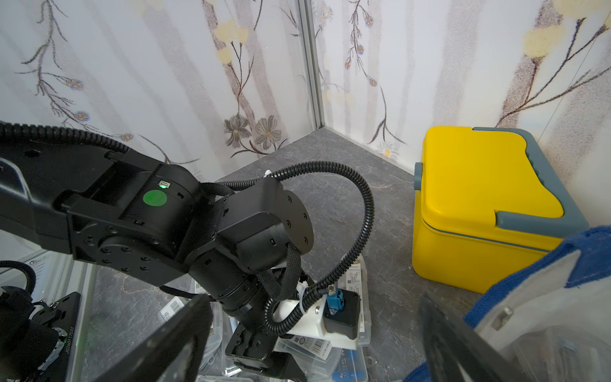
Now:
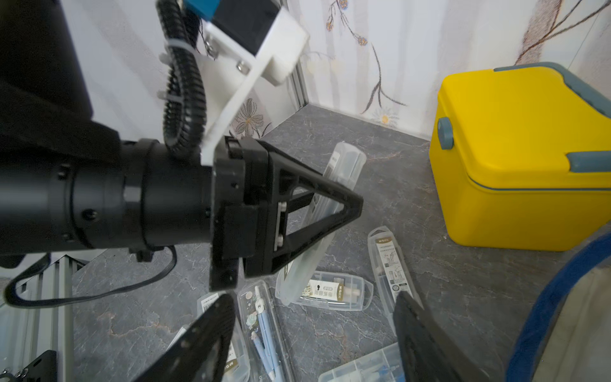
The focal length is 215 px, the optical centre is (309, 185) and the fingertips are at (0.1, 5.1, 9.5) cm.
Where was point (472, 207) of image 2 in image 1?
[425, 243]
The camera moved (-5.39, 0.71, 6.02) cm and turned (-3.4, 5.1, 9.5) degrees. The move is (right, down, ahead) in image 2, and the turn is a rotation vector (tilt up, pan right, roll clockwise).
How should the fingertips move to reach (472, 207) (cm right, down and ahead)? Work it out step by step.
Match in image 1: (425, 243)
Lens distortion: small
Corrected for the turn = (425, 243) rotated by (3.4, -5.1, -9.5) degrees = (407, 210)
Parallax in x = 407 - 472 = -65 px
Pixels from centre = 407 - 309 = 98 px
Depth = (focal length * move right - pixels from centre * move ahead) / parallax = (215 * (-5.39) - 98 * 6.02) / (-65) = (-1158.85 - 589.96) / (-65) = -1748.81 / (-65) = 26.9 cm
Right of the camera: about 20.4 cm
Down from the camera: about 2.5 cm
Offset = (right, down, depth) - fingertips = (20.4, 2.5, 26.9) - (0.1, 5.1, 9.5) = (20.3, -2.6, 17.4) cm
Between the fingers? no
